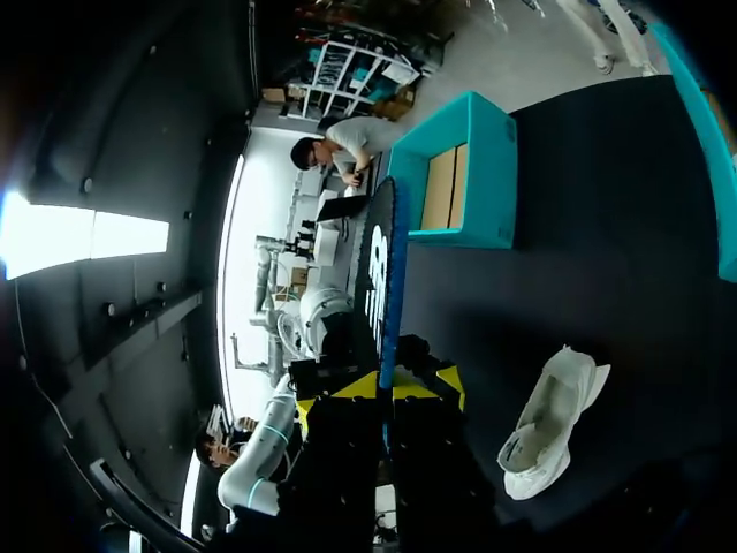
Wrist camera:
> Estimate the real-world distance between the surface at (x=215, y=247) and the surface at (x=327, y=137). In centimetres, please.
It's about 376.7 centimetres.
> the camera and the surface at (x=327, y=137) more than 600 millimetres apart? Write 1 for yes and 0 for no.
1
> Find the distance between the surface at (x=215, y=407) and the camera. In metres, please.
Somewhere near 3.527 metres.
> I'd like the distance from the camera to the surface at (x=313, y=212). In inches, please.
155.8 inches from the camera.
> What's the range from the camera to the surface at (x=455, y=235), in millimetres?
Roughly 402 millimetres.
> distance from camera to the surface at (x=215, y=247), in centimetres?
It's roughly 376.6 centimetres from the lens.
